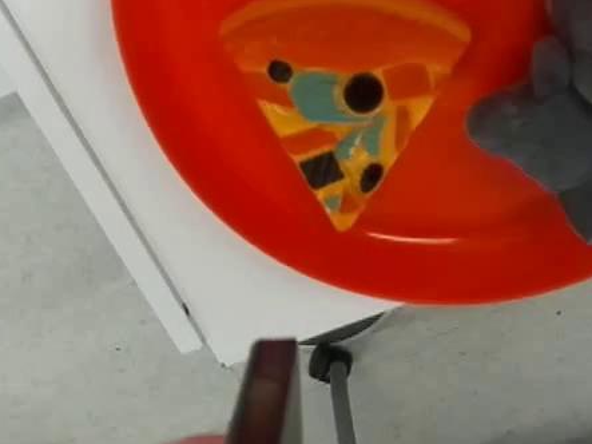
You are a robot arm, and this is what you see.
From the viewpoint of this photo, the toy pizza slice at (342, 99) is 26.0 cm away.
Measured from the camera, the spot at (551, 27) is 26.4 cm away.
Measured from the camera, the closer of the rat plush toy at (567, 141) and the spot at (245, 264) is the rat plush toy at (567, 141).
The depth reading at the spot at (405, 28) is 24.9 cm.
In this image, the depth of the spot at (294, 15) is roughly 25.1 cm.
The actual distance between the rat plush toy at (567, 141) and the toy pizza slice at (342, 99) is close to 6.0 cm.
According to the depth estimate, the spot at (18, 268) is 132.6 cm from the camera.
